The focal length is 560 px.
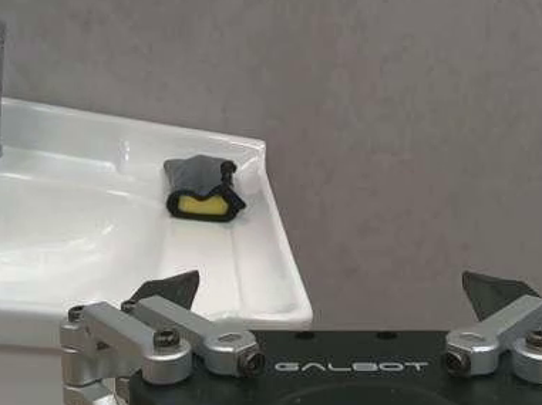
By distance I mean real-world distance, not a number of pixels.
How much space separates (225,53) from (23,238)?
0.39m

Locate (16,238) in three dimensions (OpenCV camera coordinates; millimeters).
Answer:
(-336, 45, 757)

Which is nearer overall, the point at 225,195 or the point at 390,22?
the point at 225,195

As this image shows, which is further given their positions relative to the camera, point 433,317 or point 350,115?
point 433,317

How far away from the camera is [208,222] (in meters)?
0.72

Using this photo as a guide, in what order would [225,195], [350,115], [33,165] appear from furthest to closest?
[350,115] → [33,165] → [225,195]

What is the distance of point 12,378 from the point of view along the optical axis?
471 millimetres

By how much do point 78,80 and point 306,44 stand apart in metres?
0.35

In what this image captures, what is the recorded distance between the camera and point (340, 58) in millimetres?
868

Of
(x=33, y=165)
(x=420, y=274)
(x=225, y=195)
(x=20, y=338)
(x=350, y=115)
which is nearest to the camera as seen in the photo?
(x=20, y=338)

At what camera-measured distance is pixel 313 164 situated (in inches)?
36.81

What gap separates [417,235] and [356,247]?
0.383ft

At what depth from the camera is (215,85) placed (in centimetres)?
86.0

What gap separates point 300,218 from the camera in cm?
97.0

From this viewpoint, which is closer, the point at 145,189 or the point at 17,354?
the point at 17,354

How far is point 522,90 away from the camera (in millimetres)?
922

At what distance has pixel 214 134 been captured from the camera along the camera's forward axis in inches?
34.23

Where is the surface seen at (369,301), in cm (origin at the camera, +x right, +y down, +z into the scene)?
(18.7, 18.6, 105.5)

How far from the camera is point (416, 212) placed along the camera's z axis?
3.260 feet

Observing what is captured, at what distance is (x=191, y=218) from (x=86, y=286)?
0.15 metres

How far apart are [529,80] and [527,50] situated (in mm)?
53

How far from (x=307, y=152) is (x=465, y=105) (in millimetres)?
285

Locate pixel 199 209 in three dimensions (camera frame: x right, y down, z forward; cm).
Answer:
(-8.9, 0.7, 71.2)
